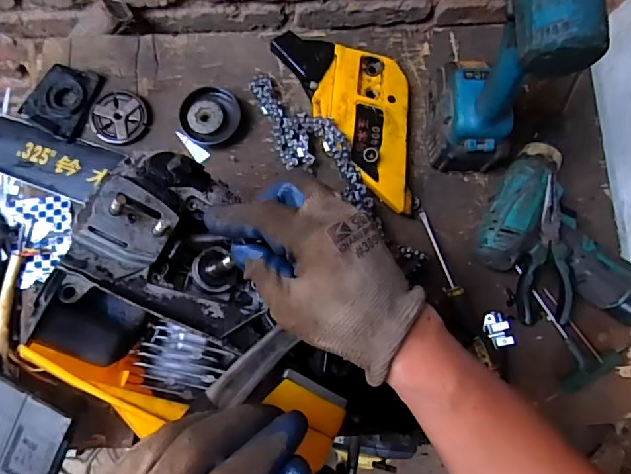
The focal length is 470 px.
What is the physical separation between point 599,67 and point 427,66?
0.795ft

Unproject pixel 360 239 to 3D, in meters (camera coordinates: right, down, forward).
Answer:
(0.026, 0.002, 0.273)

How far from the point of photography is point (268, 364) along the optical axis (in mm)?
328

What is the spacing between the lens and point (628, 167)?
59.2cm

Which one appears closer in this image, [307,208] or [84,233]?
[307,208]

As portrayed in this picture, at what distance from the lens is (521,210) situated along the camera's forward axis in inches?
20.00

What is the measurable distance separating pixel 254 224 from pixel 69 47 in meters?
0.452

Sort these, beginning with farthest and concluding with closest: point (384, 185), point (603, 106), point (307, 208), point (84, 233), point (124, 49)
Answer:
point (603, 106) → point (124, 49) → point (384, 185) → point (84, 233) → point (307, 208)

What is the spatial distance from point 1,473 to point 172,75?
1.512 ft

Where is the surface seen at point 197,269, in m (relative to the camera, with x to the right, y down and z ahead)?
(-0.093, 0.026, 0.364)

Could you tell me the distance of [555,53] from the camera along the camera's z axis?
34.3cm

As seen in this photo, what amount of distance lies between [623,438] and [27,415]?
1.462m

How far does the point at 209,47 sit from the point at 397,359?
1.533 feet

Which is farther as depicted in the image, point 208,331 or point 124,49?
point 124,49

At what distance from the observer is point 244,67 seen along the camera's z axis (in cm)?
58.1

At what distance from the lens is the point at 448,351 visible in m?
0.294

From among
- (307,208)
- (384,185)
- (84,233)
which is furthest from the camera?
(384,185)

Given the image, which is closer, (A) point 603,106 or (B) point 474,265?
(B) point 474,265

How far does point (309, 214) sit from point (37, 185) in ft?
1.354

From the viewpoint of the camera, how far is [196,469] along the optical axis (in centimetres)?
21.9

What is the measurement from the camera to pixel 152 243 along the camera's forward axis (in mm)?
332

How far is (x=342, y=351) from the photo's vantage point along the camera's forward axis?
0.922ft

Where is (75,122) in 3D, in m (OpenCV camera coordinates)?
(-0.280, -0.133, 0.540)
